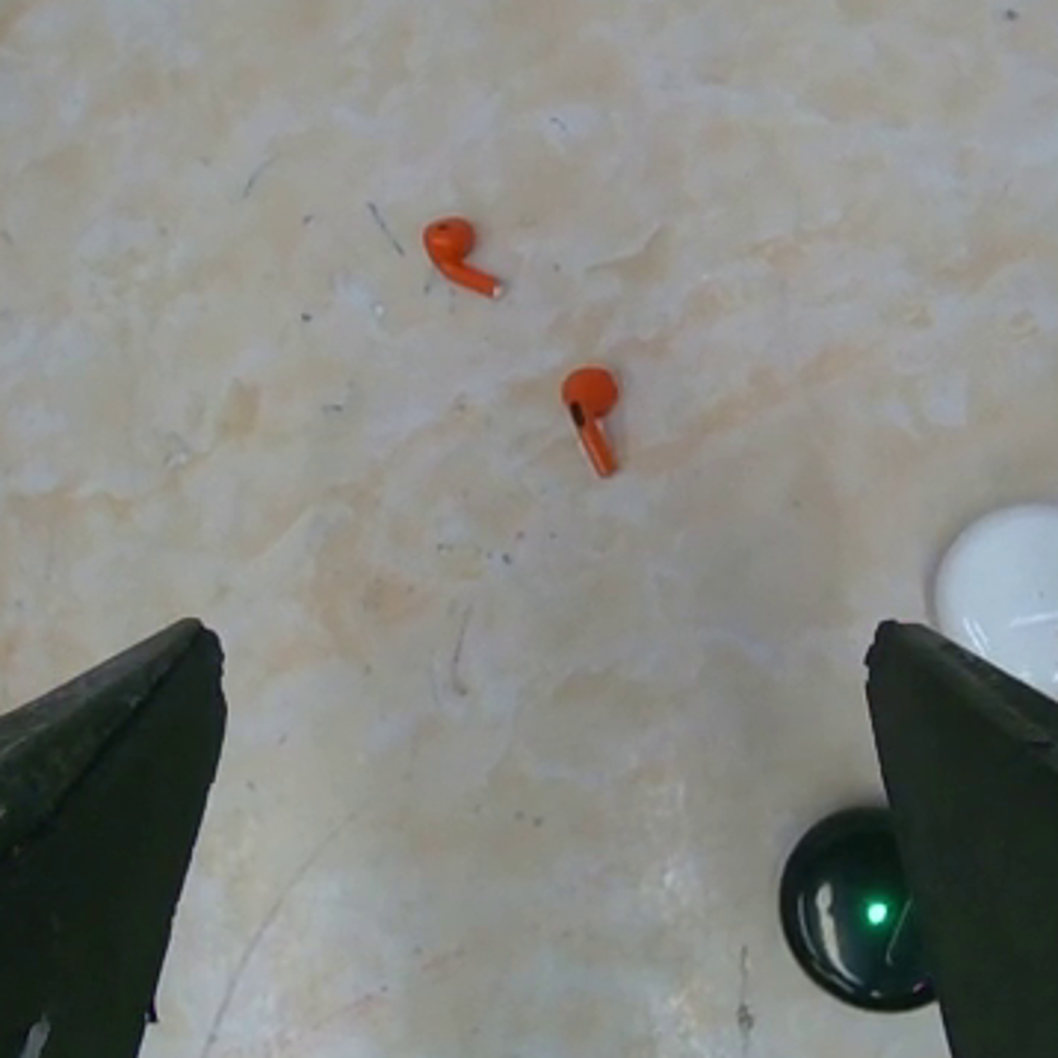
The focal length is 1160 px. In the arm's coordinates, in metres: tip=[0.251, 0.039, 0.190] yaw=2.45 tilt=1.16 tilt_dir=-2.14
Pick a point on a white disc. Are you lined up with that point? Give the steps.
White disc: pixel (1038, 592)
Going straight down, the gripper lands at: (738, 728)
Offset right in the picture ≈ 0.079 m
Offset up in the picture ≈ 0.030 m
Picture right, in the arm's axes = (cos(yaw), sin(yaw)) = (cos(2.45), sin(2.45)) = (-0.770, 0.638)
Picture up, in the arm's axes = (-sin(yaw), cos(yaw)) = (-0.638, -0.770)
Move = offset right * picture right + offset up * picture up = 0.079 * (-0.770, 0.638) + 0.030 * (-0.638, -0.770) = (-0.080, 0.027) m
New position = tip + move = (0.251, 0.039) + (-0.080, 0.027) = (0.171, 0.066) m
Length of the move = sqrt((-0.080)^2 + 0.027^2) = 0.084 m
Lined up (within 0.02 m)? 0.084 >= 0.02, so no
